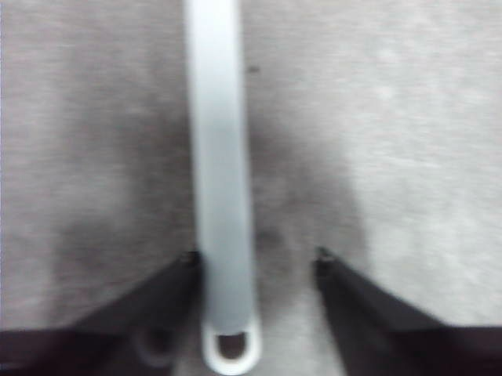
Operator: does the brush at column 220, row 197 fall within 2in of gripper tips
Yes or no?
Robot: Yes.
